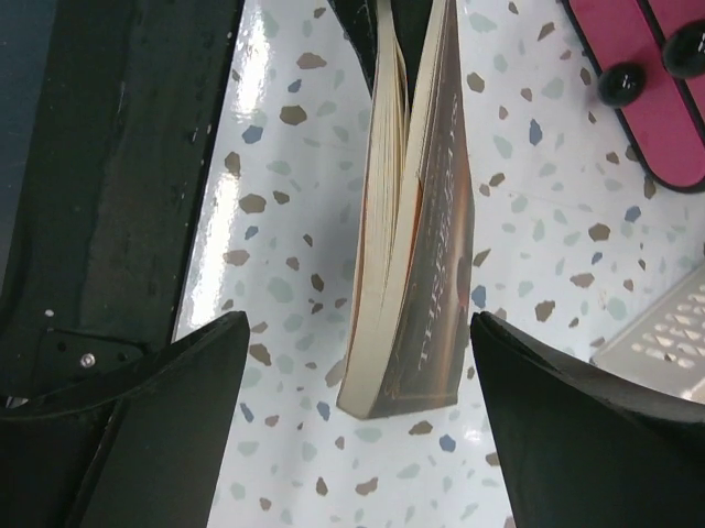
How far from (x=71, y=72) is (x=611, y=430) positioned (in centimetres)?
35.8

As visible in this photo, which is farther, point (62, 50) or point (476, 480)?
point (476, 480)

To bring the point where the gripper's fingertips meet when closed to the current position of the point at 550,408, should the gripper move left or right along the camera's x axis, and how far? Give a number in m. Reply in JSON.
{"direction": "right", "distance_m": 0.041}

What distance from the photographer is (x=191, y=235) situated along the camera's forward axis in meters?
0.312

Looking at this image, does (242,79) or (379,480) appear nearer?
(242,79)

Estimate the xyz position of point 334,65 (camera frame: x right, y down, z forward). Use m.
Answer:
(-0.020, -0.150, 0.314)

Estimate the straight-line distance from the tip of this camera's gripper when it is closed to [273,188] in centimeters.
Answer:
19.3

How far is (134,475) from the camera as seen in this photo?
7.8 cm

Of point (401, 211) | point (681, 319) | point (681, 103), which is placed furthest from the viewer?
point (681, 319)

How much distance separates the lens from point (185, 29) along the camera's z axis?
0.296m

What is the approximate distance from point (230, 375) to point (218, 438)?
1.8 centimetres

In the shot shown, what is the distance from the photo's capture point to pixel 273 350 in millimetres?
324

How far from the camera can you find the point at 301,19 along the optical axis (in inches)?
12.15

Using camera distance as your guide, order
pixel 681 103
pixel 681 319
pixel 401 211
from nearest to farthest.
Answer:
pixel 401 211 → pixel 681 103 → pixel 681 319

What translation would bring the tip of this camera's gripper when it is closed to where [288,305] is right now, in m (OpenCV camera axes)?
(-0.053, 0.008, 0.174)

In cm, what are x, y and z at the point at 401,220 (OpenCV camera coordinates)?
(1.1, -1.4, 12.2)

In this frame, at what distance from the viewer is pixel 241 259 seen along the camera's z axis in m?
0.316

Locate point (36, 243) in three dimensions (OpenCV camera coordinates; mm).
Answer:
(-221, -18, 292)

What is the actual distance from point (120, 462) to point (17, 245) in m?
0.294

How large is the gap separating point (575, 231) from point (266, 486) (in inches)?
12.43

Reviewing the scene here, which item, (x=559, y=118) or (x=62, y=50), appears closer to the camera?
(x=62, y=50)

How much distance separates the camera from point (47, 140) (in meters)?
0.288

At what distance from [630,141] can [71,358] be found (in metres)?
0.452

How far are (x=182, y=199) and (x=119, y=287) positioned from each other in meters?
0.076

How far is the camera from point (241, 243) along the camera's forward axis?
12.42 inches

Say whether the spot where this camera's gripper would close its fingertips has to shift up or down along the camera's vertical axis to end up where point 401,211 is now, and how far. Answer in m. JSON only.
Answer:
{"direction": "up", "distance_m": 0.035}

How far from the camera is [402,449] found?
1.123ft
